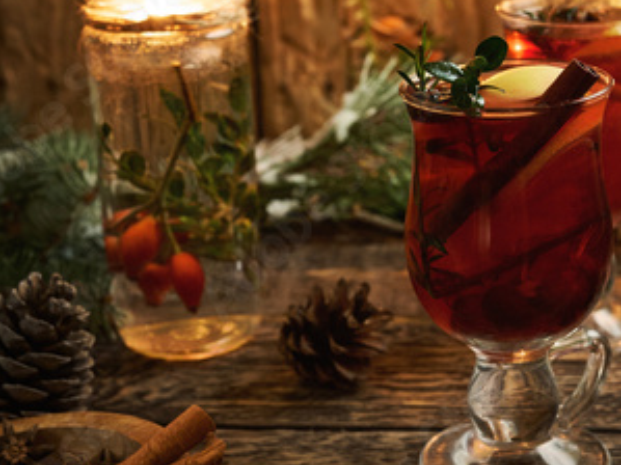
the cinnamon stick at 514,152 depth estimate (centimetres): 61.4
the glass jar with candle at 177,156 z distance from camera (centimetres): 74.8
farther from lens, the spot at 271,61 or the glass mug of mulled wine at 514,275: spot at 271,61
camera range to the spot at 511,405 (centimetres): 65.4
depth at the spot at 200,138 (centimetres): 75.1
